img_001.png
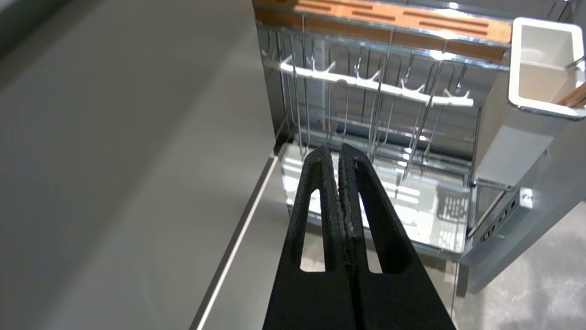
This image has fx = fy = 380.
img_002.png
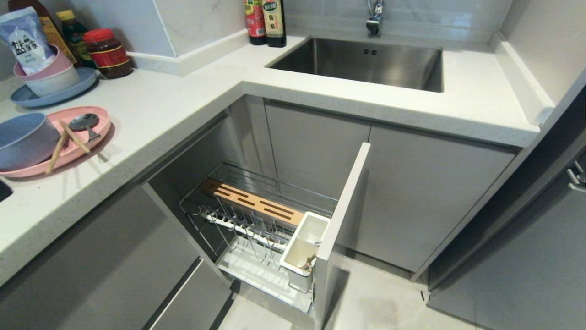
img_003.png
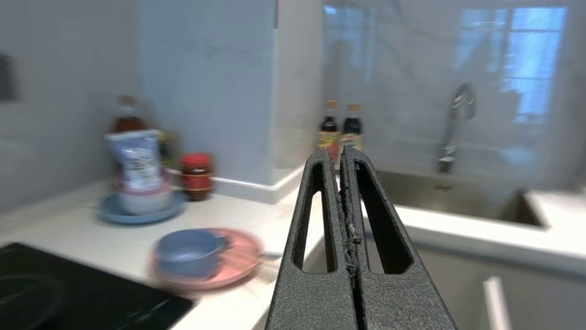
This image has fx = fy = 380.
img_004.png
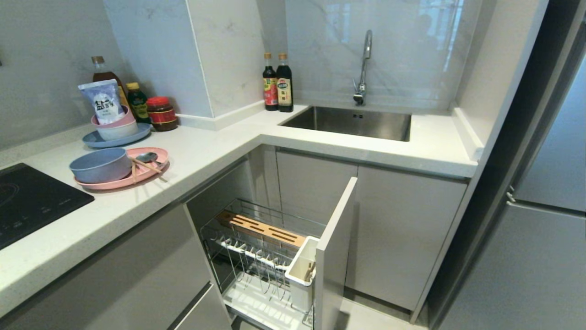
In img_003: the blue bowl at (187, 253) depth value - 25.2 inches
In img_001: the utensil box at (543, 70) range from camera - 16.7 inches
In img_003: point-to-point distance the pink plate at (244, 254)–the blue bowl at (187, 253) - 4.0 inches
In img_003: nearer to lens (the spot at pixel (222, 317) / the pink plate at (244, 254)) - the spot at pixel (222, 317)
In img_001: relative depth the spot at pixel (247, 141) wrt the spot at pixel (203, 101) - 4.6 inches
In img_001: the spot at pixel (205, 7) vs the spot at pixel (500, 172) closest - the spot at pixel (205, 7)
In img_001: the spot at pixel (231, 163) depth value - 16.4 inches
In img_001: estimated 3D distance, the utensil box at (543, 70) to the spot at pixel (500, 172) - 5.4 inches
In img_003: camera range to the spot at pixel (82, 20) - 31.5 inches
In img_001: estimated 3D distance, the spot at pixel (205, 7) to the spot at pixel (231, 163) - 6.7 inches
